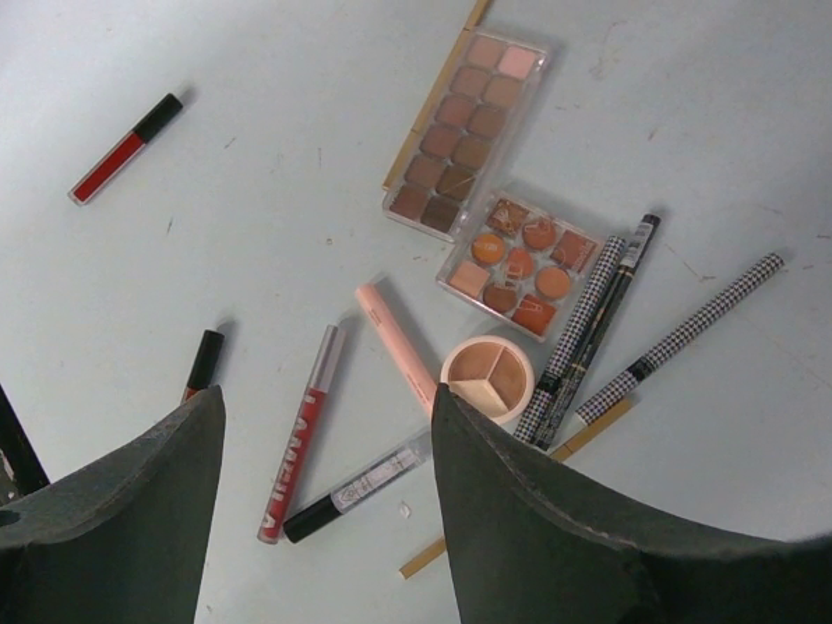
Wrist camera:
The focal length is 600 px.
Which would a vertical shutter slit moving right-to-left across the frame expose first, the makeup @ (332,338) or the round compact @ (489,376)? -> the round compact
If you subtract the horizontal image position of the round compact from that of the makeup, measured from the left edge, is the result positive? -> no
